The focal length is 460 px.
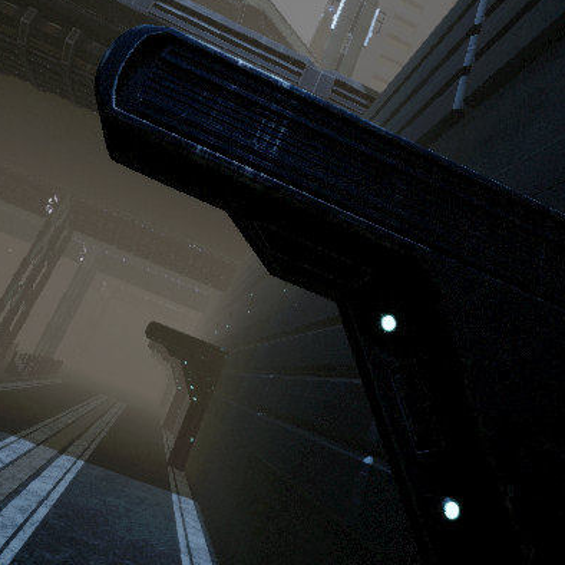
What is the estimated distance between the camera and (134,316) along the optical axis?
2670 inches

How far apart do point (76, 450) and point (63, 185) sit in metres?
21.1

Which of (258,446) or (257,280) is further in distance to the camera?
(257,280)

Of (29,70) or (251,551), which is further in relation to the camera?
(29,70)

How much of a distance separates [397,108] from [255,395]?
788cm

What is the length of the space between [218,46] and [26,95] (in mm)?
11454

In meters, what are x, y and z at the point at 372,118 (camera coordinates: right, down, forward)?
(2.41, -4.51, 12.15)

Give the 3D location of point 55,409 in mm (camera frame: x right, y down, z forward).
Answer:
(-10539, 5728, 21605)

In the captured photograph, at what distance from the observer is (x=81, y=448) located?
628 inches

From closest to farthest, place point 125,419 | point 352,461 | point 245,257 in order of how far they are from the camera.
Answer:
1. point 352,461
2. point 125,419
3. point 245,257

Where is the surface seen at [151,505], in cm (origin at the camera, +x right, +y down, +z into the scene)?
(-349, 576, 1267)

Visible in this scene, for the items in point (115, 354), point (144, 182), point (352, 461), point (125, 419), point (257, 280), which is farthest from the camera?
point (115, 354)

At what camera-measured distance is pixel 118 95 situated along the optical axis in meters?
2.43

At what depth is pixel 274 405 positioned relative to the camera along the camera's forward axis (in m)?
10.2

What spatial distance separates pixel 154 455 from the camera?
2006cm

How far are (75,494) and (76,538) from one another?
2.63 meters

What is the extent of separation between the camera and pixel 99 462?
1503cm

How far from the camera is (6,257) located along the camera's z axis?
2544 inches

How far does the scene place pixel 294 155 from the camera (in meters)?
2.62

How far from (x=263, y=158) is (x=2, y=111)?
83.2 ft

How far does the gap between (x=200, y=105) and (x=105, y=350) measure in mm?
69099

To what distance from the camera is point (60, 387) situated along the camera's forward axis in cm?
3093
